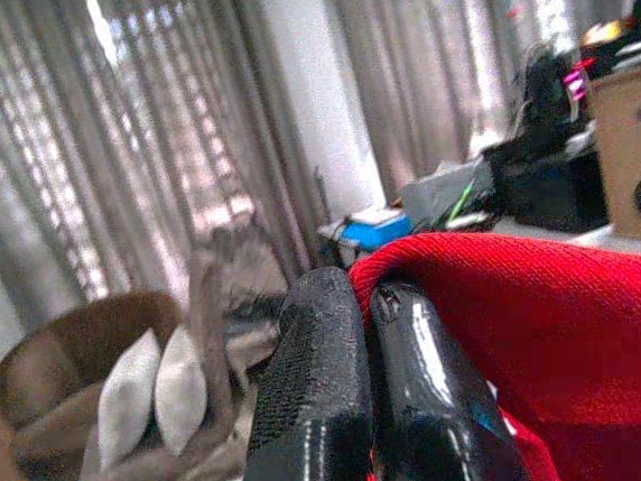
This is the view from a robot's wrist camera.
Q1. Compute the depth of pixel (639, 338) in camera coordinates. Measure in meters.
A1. 0.077

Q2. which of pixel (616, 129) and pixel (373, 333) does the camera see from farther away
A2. pixel (616, 129)

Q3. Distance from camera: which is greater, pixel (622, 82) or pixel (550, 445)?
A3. pixel (622, 82)

